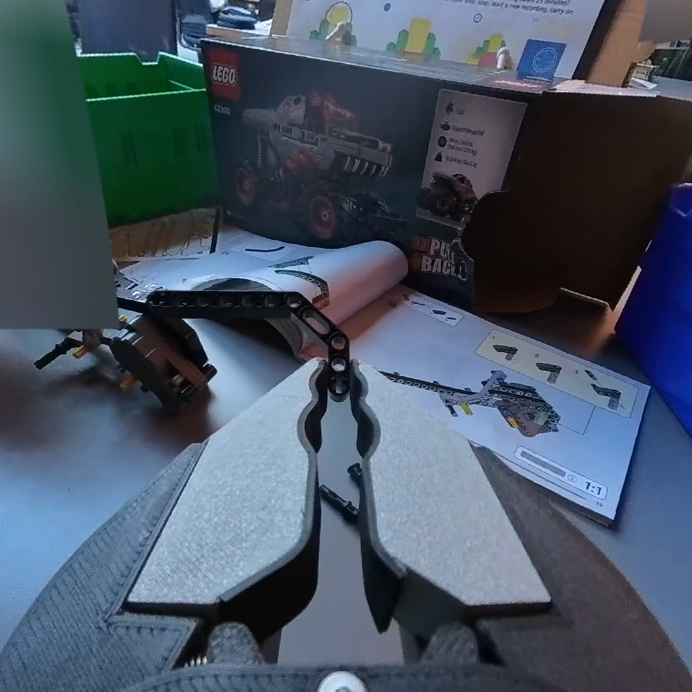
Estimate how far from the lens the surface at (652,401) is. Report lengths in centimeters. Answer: 27.5 cm
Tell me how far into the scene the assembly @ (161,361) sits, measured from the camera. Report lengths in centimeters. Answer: 21.5 cm
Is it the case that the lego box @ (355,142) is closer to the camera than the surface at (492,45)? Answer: yes
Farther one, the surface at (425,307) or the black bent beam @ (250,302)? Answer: the surface at (425,307)
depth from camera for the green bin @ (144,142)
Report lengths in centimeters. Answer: 40.3 cm
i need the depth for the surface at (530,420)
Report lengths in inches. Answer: 9.9 in
